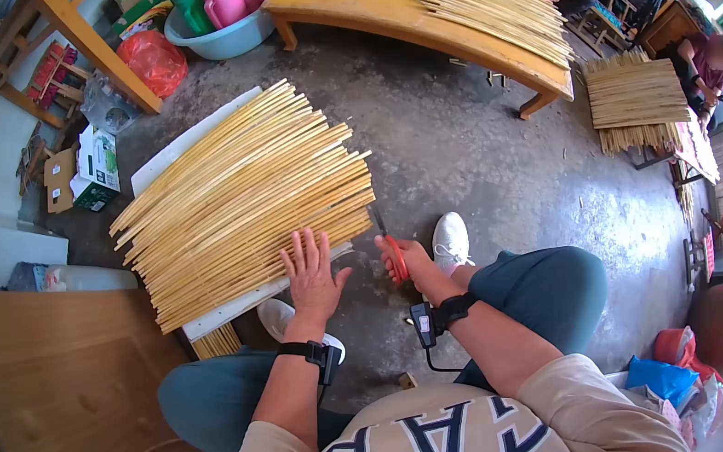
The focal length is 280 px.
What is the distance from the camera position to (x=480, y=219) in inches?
30.58

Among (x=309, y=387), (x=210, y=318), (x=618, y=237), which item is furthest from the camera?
(x=618, y=237)

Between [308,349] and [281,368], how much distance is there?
0.168 feet

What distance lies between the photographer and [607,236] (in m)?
0.790

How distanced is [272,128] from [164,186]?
272 millimetres

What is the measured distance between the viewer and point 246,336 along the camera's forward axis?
2.246ft

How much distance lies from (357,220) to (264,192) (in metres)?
0.186

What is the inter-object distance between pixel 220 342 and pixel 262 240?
381 mm

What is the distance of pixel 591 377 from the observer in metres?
0.198

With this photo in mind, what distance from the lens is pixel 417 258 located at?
0.442 m

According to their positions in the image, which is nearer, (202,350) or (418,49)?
(202,350)

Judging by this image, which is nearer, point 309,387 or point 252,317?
point 309,387

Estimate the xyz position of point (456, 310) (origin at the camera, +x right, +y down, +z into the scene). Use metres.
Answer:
(0.135, 0.120, 0.375)

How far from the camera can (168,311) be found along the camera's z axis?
18.63 inches

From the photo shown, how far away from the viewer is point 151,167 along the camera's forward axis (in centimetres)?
52.9

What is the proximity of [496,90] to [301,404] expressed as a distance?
1.064 metres

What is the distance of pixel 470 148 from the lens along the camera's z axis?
81.2 centimetres

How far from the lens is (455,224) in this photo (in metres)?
0.727

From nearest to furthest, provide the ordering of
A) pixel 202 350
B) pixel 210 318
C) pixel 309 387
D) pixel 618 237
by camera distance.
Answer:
pixel 309 387 < pixel 210 318 < pixel 202 350 < pixel 618 237

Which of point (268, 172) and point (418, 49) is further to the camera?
point (418, 49)

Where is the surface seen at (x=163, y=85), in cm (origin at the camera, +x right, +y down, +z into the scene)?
(-72.0, -50.7, 74.6)

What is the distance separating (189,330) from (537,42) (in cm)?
118.5

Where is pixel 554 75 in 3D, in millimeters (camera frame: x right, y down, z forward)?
(560, -437, 593)
